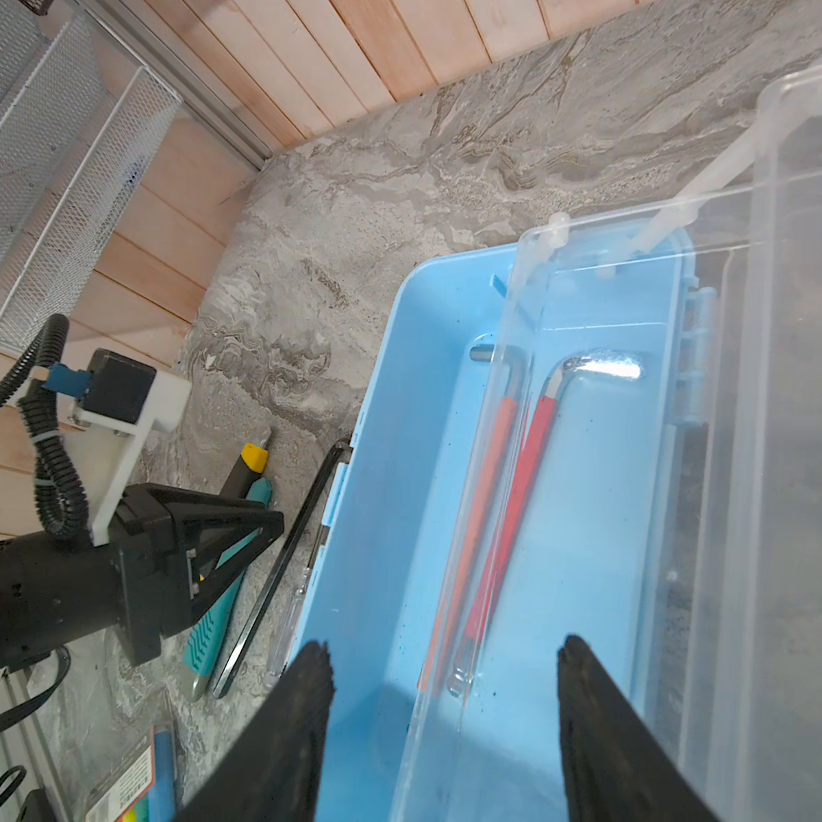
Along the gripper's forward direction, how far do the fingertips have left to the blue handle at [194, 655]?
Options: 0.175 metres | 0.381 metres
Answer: 0.175 metres
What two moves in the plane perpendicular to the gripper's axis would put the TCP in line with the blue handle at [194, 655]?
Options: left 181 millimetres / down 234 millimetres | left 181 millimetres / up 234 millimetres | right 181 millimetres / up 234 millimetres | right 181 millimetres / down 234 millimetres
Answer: left 181 millimetres / down 234 millimetres
